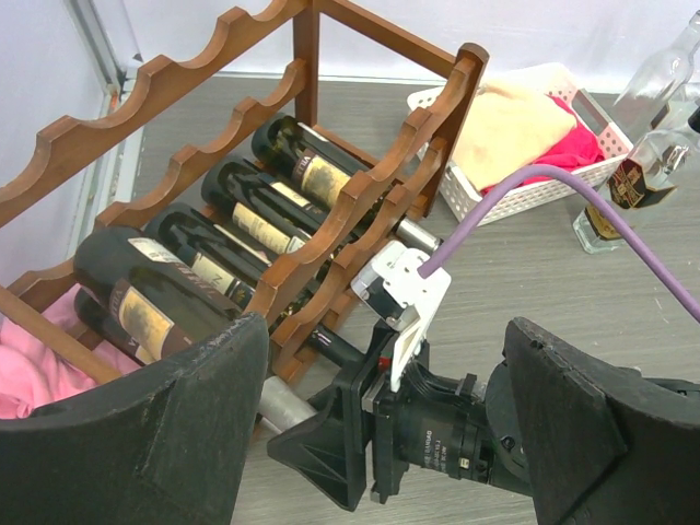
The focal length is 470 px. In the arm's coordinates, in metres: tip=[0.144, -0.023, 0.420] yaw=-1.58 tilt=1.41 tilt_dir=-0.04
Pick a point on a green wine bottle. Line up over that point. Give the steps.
Green wine bottle: pixel (168, 308)
Going straight down, the gripper lands at: (351, 422)
Offset right in the image ≈ -0.141 m
Offset up in the image ≈ 0.099 m
Image right, in the arm's axes = (cos(yaw), sin(yaw)) = (cos(-1.58), sin(-1.58)) = (-0.009, -1.000)
Image up, in the arm's axes = (-sin(yaw), cos(yaw)) = (1.000, -0.009)
Move = offset right × image right + offset up × image up = -0.141 × (-0.009, -1.000) + 0.099 × (1.000, -0.009) = (0.100, 0.140) m
Goal = tip + move = (0.144, -0.023) + (0.100, 0.140) = (0.244, 0.117) m
Length of the move = √(0.100² + 0.140²) = 0.172 m
Already lined up (within 0.02 m)? 0.172 ≥ 0.02, so no
